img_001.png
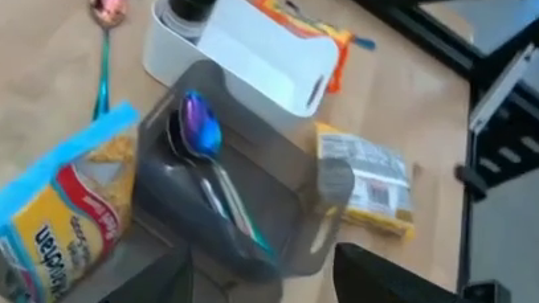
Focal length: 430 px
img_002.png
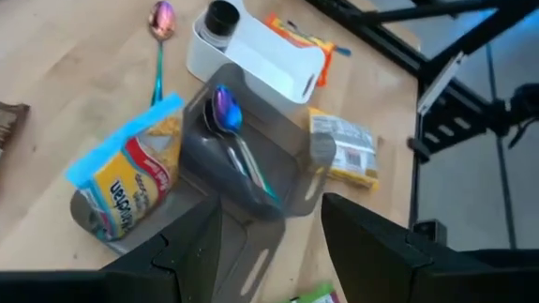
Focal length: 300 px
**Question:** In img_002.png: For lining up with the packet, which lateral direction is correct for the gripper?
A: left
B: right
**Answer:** A

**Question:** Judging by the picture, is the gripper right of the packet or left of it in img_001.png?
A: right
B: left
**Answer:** A

